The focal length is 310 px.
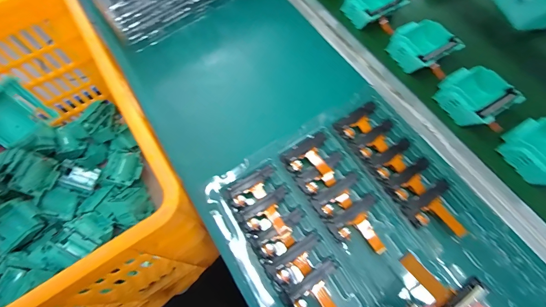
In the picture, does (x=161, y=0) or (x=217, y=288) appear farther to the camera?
(x=217, y=288)

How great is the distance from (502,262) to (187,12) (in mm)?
567

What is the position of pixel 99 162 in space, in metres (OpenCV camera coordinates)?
(-0.403, 0.018, 0.741)

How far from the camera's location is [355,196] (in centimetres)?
38.9

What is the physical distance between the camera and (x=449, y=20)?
534 millimetres

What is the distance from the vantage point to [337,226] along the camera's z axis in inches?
14.56

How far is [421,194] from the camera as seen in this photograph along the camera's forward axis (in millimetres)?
376

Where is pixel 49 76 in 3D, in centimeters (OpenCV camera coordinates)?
(-43.4, -15.1, 61.2)

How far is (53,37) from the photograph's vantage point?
560 mm

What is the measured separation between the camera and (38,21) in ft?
1.714

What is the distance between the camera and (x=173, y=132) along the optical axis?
1.630 feet

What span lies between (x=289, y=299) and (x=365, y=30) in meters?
0.418

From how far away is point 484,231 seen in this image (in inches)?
14.35

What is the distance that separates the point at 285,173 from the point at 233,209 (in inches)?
3.04

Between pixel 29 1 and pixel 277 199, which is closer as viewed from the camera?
pixel 277 199

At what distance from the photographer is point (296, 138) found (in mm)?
415

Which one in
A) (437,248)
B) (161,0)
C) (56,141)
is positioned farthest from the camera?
(56,141)

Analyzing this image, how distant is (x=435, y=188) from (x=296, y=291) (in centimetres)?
20.3

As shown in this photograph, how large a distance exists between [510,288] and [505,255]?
35 mm

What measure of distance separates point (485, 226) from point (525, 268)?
0.054 metres

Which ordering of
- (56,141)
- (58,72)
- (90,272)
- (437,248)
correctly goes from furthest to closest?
(56,141)
(58,72)
(437,248)
(90,272)

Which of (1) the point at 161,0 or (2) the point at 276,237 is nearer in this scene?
(2) the point at 276,237

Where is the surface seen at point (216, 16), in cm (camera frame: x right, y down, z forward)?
(-10.0, -24.4, 54.5)
